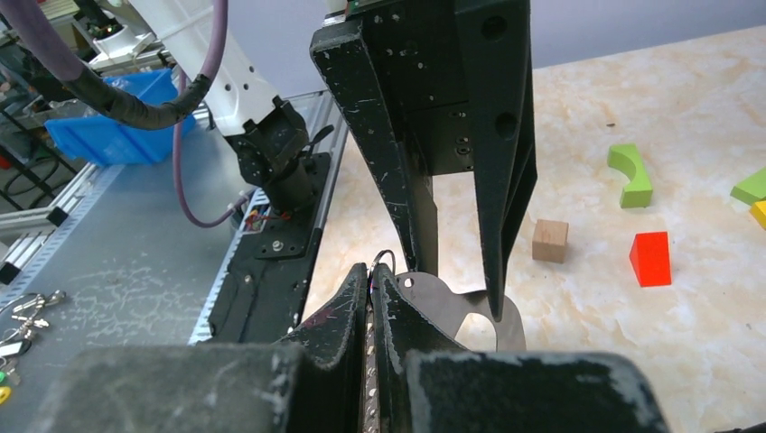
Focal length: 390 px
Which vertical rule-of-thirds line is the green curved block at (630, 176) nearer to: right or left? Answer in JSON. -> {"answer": "right"}
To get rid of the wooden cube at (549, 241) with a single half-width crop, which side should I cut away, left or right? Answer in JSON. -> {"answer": "right"}
